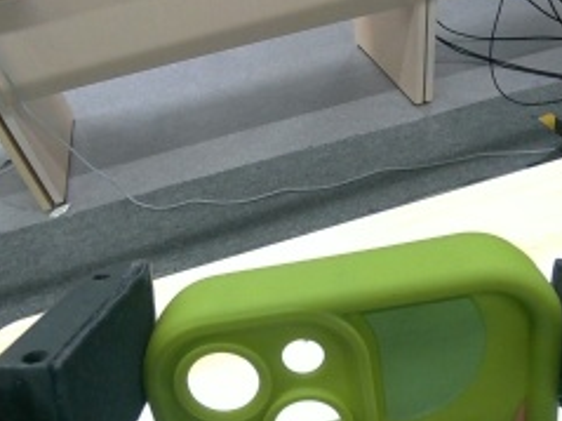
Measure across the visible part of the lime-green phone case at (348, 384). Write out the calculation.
Physical size: about 7.2 cm
Opposite edges: (146, 384), (556, 384)
Size in pixels = 556 - 146 = 410 px
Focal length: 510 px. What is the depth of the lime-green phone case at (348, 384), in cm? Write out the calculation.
Distance = focal length * physical size / size in pixels = 510 * 7.2 / 410 = 9.0 cm
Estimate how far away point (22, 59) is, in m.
1.232
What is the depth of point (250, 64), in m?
2.055
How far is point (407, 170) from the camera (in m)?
1.438
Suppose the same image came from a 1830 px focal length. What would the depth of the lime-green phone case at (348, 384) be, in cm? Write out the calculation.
Distance = focal length * physical size / size in pixels = 1830 * 7.2 / 410 = 32.1 cm
